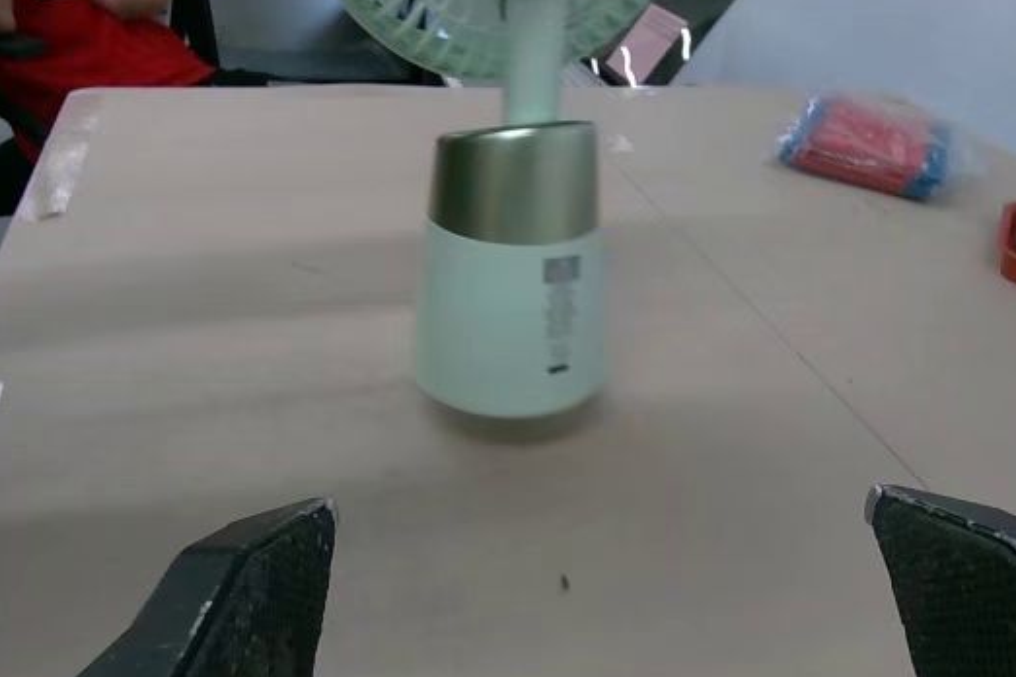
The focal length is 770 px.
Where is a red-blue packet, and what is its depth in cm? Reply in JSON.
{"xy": [874, 139], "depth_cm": 59.4}
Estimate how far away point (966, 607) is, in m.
0.079
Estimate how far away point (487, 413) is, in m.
0.299
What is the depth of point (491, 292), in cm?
27.8
